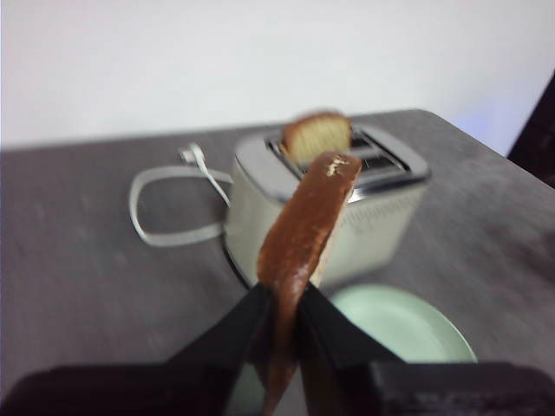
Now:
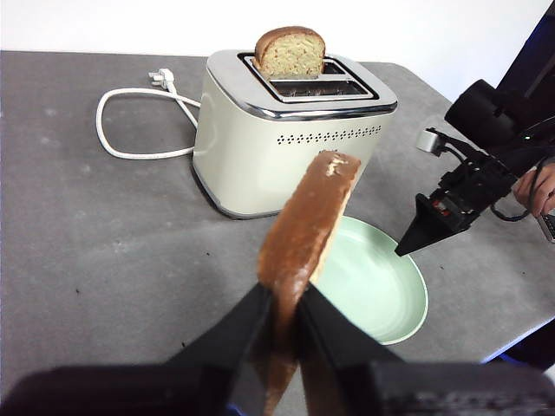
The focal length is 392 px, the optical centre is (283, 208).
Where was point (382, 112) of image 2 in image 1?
[416, 184]
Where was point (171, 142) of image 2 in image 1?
[202, 222]
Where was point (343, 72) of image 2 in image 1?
[372, 145]
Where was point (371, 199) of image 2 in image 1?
[410, 265]
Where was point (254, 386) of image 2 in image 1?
on the gripper
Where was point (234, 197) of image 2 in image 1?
hidden
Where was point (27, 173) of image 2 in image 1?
[65, 270]
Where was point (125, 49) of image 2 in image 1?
[155, 130]
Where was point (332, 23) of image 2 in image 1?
[352, 83]
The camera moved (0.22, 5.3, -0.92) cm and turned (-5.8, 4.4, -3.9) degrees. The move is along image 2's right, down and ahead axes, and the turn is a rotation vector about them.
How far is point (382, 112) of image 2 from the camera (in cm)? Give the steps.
Same point in image 1: (416, 184)
Lens distortion: small
Without the rotation = (416, 184) rotated by (5.8, -4.4, 3.9) degrees = (387, 153)
Shift in y = 153 − 112 = 41 px
Pixels from centre = 153 − 208 = -55 px
Depth = (focal length × move down − pixels from centre × move ahead) / shift = (392 × 5.3 − (-55) × (-0.92)) / 41 = (2077.6 − 50.6) / 41 = 2027 / 41 = 49.4 cm
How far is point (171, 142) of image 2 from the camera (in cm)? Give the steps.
Same point in image 1: (202, 222)
Lens distortion: small
Without the rotation = (202, 222) rotated by (5.8, -4.4, 3.9) degrees = (170, 175)
Shift in y = 175 − 142 = 33 px
Pixels from centre = 175 − 208 = -33 px
Depth = (focal length × move down − pixels from centre × move ahead) / shift = (392 × 5.3 − (-33) × (-0.92)) / 33 = (2077.6 − 30.36) / 33 = 2047.24 / 33 = 62.0 cm
